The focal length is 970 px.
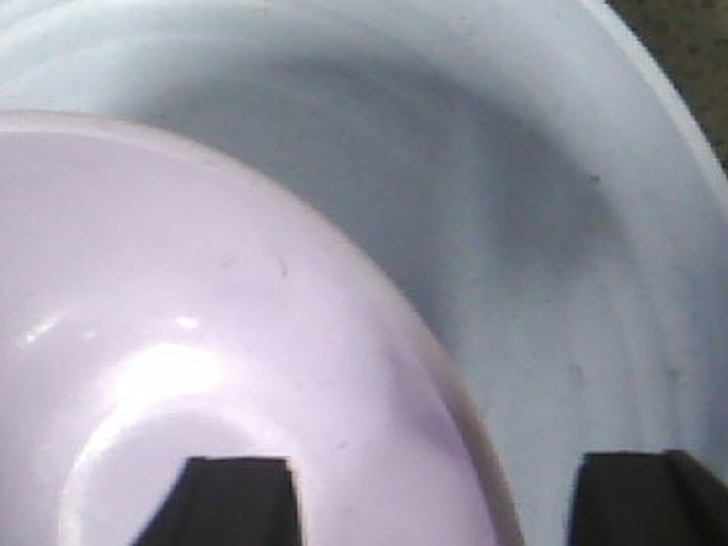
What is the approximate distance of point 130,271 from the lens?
0.534 ft

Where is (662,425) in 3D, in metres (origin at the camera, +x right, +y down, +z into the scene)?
(0.048, 0.025, 0.153)

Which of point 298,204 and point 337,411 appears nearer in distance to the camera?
point 298,204

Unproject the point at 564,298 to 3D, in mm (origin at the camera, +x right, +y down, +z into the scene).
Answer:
(35, 5, 167)

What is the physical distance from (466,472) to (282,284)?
0.150 ft

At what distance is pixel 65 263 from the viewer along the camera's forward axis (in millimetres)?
162

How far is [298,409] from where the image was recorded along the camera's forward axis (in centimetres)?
17.0

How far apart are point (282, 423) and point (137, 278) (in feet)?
0.117

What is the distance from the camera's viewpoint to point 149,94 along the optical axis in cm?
19.3

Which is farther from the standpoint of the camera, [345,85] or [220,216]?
[345,85]

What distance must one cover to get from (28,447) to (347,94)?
8.7cm

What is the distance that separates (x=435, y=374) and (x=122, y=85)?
0.351 ft

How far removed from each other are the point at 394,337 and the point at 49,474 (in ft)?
0.289

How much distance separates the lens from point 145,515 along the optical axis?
0.179 metres

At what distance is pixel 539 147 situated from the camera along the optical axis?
16.4 centimetres

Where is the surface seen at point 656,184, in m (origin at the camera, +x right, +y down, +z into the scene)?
(0.046, -0.014, 0.150)

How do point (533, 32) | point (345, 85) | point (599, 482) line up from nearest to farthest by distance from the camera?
point (599, 482), point (533, 32), point (345, 85)

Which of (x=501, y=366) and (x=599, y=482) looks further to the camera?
(x=501, y=366)

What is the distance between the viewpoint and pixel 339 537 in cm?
16.6

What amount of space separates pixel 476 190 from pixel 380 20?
35mm

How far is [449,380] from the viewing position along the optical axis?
0.118 meters

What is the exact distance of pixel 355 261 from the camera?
124 millimetres

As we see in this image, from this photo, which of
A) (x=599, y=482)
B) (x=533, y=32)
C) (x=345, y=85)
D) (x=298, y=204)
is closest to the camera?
(x=599, y=482)
